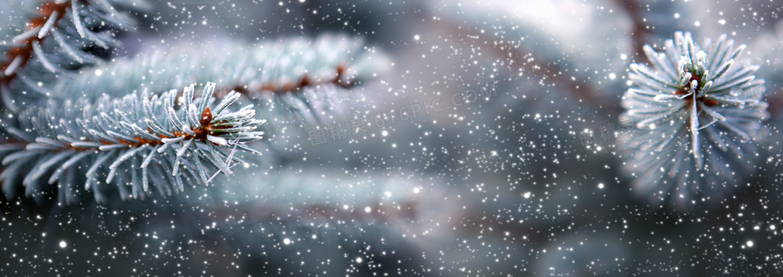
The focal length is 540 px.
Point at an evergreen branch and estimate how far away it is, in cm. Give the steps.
Pixel: (243, 72)
Edges: (56, 84), (379, 61)
Span in pixels = sqrt((379 - 56)^2 + (84 - 61)^2) = 324 px
Real span: about 11.0 cm
Depth = focal length * real span / span in pixels = 540 * 11.0 / 324 = 18.3 cm
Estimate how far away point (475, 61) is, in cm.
21.4
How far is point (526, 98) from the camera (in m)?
0.215
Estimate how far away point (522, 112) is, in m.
0.215
